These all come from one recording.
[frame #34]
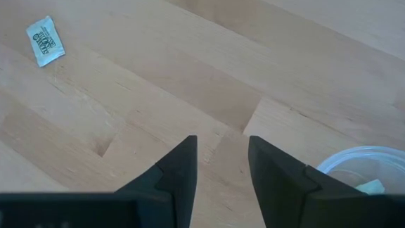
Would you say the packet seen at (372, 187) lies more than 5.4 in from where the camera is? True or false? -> true
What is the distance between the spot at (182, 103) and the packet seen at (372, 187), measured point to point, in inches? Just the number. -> 7.6
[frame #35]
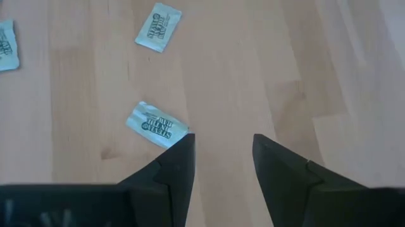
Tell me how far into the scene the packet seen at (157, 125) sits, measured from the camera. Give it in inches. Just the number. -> 8.7
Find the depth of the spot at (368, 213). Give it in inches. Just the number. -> 1.6
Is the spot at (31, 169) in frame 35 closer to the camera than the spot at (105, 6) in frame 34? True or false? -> true
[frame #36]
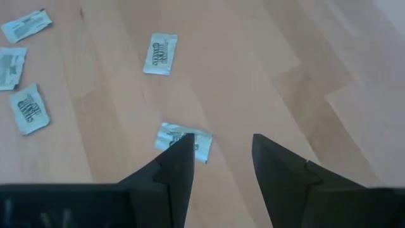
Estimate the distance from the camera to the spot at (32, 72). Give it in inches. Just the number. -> 10.3
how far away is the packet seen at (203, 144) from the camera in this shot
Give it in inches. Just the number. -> 9.1
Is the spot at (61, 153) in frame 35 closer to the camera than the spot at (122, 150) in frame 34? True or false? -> true
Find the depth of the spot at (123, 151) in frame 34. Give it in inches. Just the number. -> 9.4
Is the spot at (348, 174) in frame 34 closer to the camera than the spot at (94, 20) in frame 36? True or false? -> true
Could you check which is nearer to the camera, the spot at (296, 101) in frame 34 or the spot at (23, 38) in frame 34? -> spot at (296, 101) in frame 34
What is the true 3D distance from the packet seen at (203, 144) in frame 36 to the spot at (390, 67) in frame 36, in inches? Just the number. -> 10.2
